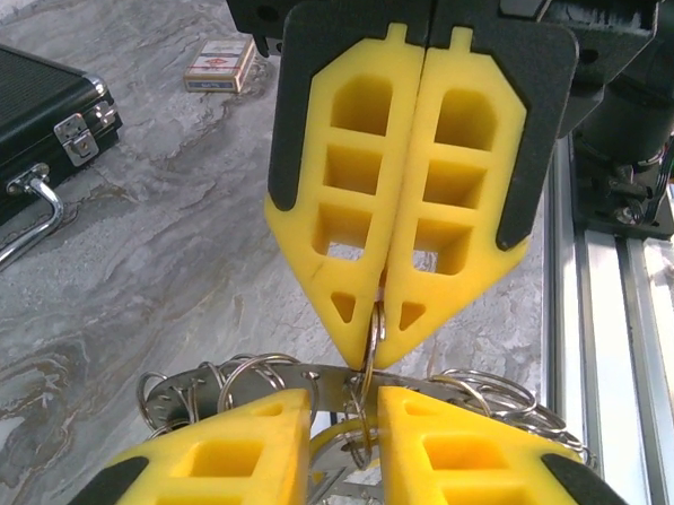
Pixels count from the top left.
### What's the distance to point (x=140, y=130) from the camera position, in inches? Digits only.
17.0

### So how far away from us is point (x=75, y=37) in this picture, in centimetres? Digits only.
56.3

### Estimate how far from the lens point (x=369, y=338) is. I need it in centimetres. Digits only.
9.0

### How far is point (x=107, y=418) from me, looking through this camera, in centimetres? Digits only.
25.4

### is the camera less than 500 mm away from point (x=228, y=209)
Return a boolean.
True

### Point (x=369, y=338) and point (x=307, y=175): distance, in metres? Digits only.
0.035

